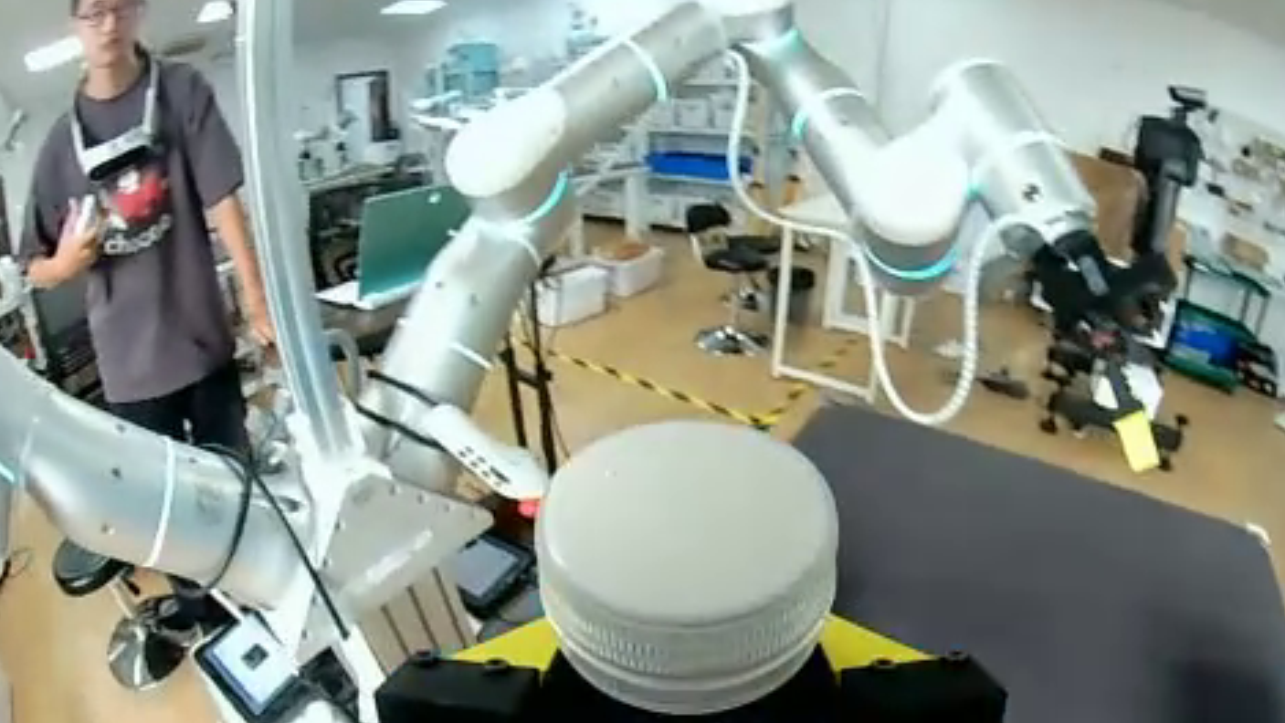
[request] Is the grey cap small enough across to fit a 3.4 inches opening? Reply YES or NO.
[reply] YES.
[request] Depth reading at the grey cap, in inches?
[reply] 3.4
